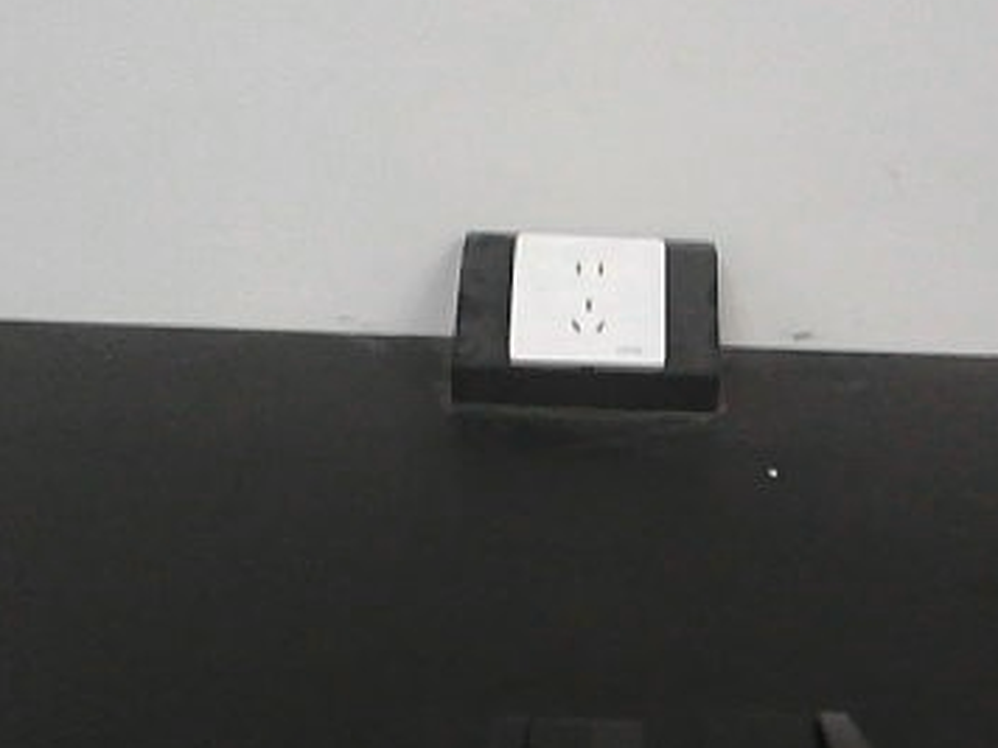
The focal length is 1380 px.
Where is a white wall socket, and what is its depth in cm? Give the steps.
Pixel: (587, 295)
Edges: (512, 298), (667, 303)
Size in pixels = sqrt((667 - 512)**2 + (303 - 298)**2) = 155 px
Physical size ~ 8.6 cm
Depth = focal length * physical size / size in pixels = 1380 * 8.6 / 155 = 76.6 cm
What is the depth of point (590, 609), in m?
0.601
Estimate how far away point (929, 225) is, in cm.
81.4
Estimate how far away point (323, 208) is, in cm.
79.8
